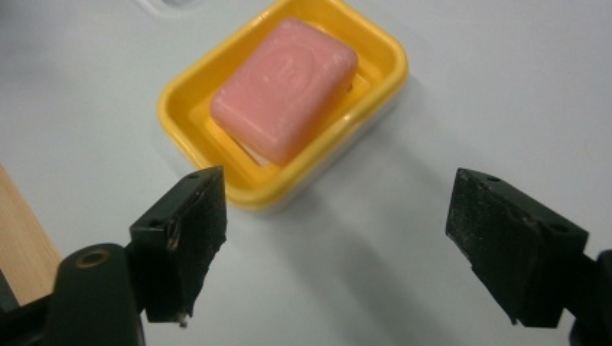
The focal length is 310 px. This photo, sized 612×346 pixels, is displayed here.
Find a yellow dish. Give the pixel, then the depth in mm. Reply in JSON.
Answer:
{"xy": [181, 116], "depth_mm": 186}

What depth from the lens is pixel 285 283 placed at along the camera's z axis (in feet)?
0.568

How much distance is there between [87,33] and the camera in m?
0.242

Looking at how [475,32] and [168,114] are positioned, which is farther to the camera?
[475,32]

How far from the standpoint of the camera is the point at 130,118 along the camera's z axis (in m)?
0.214

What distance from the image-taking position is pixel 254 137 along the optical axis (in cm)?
16.0

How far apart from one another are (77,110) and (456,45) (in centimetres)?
27.0

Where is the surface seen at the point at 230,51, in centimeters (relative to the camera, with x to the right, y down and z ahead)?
(-4.4, -7.3, 18.7)

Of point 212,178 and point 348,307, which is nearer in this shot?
point 212,178

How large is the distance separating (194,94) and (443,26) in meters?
0.178

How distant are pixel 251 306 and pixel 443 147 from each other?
146 millimetres

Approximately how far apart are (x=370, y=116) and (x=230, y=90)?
76 millimetres

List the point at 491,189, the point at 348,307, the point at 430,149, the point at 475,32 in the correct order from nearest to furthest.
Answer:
the point at 491,189
the point at 348,307
the point at 430,149
the point at 475,32

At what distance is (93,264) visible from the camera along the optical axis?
0.063m

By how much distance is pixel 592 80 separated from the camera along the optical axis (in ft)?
0.657

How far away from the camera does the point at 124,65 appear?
0.229 m

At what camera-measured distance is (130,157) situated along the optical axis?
204 mm

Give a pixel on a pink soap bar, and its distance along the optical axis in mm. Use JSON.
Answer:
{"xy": [285, 87], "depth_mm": 164}

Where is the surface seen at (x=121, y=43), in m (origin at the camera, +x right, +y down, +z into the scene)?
(-0.139, -0.099, 0.236)
